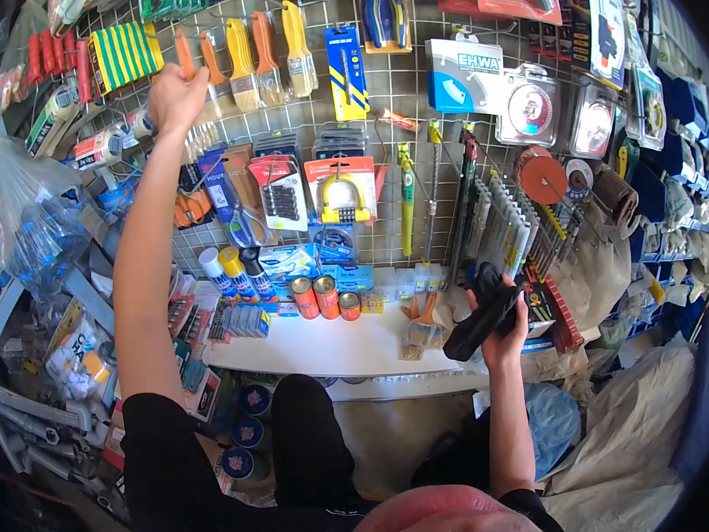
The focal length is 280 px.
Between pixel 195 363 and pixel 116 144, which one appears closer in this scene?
pixel 116 144

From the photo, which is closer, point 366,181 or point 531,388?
point 366,181

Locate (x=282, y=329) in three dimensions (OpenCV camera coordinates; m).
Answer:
(-0.203, 0.181, 0.742)

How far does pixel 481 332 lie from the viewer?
44.2 centimetres

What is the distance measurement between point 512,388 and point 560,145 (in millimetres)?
518

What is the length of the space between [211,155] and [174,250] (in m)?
0.428

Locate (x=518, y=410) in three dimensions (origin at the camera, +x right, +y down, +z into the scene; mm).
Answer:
(276, 240, 350)

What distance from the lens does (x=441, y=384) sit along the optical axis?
89.1 cm

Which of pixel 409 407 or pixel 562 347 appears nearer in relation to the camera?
pixel 562 347

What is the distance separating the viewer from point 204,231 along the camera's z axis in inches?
28.37

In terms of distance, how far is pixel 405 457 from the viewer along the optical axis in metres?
0.752

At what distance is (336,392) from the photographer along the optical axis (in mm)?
931

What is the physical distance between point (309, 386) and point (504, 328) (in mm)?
386

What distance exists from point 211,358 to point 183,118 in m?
0.643

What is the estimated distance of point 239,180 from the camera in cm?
52.4

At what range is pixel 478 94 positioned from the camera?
0.370 meters

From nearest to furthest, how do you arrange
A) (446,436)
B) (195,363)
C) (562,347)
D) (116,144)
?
1. (116,144)
2. (562,347)
3. (195,363)
4. (446,436)

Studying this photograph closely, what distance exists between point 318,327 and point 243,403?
1.370 feet

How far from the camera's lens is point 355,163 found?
41.4 centimetres

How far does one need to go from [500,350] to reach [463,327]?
90 millimetres

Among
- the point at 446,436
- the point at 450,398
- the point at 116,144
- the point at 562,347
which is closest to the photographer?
the point at 116,144

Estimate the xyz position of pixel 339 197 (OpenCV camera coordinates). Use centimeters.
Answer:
(-2.5, -11.8, 46.0)

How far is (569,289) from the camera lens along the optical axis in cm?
56.0
